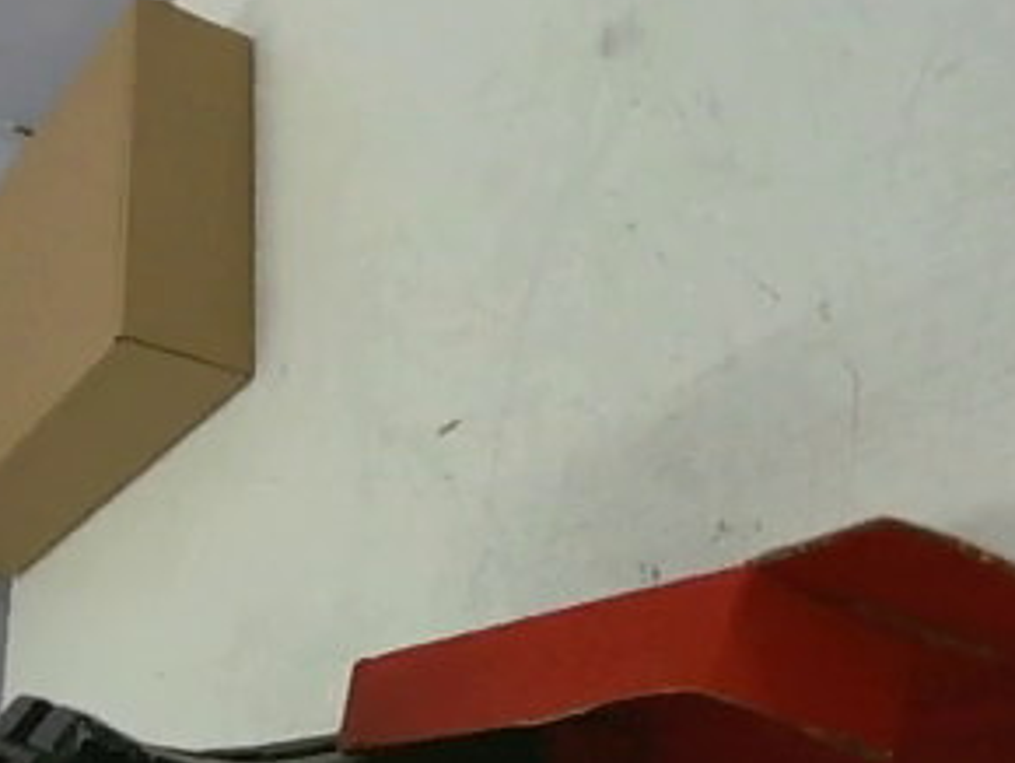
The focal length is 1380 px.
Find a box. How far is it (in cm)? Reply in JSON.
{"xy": [92, 295], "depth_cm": 57.0}
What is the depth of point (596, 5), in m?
0.42
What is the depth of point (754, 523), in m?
0.33
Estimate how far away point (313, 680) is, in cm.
48.1
